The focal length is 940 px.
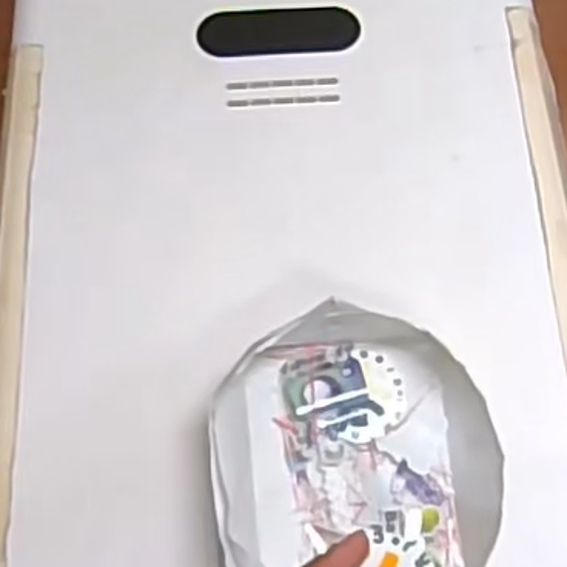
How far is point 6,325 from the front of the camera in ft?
2.093

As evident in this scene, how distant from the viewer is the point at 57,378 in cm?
62.5

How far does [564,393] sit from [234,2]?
0.388 metres

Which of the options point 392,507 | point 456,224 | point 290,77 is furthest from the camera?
point 290,77

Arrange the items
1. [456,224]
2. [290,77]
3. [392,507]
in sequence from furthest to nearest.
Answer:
1. [290,77]
2. [456,224]
3. [392,507]

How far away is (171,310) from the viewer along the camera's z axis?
0.644 m

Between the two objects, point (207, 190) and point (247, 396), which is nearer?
point (247, 396)

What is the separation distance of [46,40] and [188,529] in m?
0.378

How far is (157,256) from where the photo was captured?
0.659 meters

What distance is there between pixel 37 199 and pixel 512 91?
349mm

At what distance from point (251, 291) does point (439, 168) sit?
0.156 metres

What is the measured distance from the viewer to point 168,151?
2.256 ft

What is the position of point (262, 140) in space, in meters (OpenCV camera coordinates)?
(-0.015, -0.104, 0.685)

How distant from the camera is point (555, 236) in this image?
637 millimetres

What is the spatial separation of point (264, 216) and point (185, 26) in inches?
6.87

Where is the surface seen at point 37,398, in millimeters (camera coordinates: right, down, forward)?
(-153, 71, 619)

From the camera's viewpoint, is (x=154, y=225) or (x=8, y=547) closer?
(x=8, y=547)

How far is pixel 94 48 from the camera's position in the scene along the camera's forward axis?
720 mm

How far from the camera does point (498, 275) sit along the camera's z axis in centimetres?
61.9

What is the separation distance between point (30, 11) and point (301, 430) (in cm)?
39.9

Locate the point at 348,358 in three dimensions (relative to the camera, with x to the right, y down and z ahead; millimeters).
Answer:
(41, 47, 599)

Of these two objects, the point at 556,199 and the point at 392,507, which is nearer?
the point at 392,507

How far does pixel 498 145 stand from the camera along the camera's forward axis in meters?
0.658
